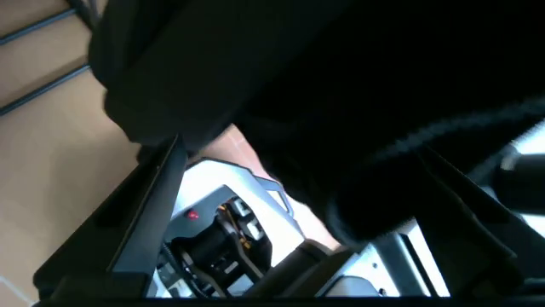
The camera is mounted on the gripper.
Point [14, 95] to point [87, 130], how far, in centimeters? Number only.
21.3

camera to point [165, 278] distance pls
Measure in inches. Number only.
32.1

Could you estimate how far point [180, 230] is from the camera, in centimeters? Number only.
83.0

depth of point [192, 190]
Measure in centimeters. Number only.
85.7

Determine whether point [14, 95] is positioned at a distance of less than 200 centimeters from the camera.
yep

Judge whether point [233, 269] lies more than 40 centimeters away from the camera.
yep

